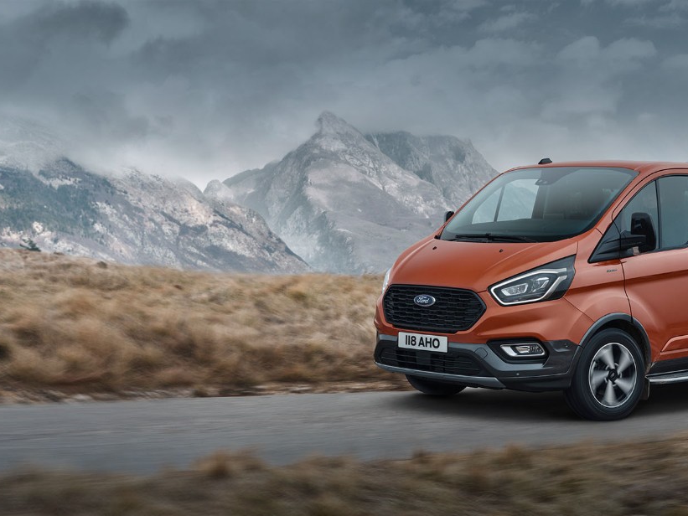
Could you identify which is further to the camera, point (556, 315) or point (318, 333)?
point (318, 333)

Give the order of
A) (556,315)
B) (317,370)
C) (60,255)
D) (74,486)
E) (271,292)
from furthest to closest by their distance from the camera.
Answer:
(60,255)
(271,292)
(317,370)
(556,315)
(74,486)

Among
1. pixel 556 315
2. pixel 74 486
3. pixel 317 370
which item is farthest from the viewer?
pixel 317 370

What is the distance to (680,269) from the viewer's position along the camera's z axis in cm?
849

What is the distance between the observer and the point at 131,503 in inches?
168

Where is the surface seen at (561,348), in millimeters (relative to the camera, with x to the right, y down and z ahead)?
(1664, 688, 7664)

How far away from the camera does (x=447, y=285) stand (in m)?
7.93

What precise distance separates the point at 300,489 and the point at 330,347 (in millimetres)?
6576

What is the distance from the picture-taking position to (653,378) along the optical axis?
327 inches

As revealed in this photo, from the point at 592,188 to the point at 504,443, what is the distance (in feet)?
9.41

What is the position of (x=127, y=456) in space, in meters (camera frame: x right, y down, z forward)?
(-1.26, 1.16, 5.98)

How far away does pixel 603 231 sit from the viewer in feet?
26.7

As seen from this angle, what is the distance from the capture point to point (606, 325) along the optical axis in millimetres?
8003

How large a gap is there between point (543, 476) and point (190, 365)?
211 inches

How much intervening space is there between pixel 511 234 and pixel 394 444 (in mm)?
2500

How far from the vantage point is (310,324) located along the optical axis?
12487 mm

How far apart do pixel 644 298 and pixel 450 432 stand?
6.92ft

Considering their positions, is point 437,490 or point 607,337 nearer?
point 437,490

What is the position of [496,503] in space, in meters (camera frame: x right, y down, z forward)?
(0.71, 1.15, 4.69)

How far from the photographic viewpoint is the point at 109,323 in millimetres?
10446

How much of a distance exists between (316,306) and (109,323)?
389 centimetres

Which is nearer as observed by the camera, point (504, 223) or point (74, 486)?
point (74, 486)

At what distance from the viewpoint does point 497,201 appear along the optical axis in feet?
30.5
